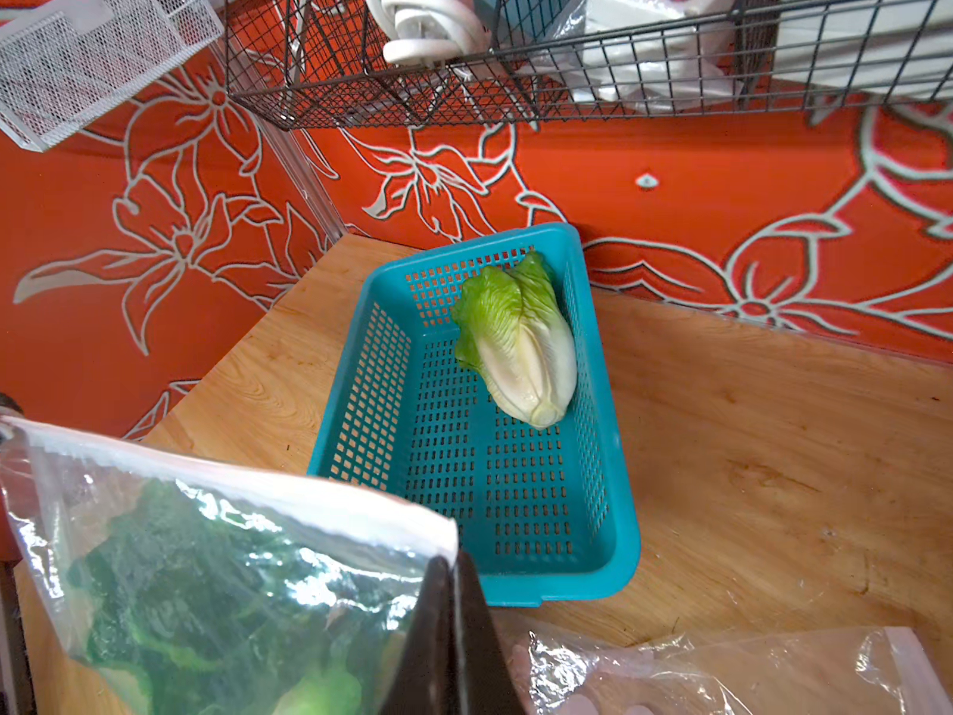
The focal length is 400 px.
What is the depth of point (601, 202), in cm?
45.1
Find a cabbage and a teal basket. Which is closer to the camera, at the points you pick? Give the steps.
Cabbage: pixel (517, 341), depth ≈ 39.1 cm
Teal basket: pixel (417, 435), depth ≈ 46.8 cm
Depths: 39.1 < 46.8
Closer: cabbage
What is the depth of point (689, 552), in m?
0.320
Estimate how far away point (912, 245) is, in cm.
32.0
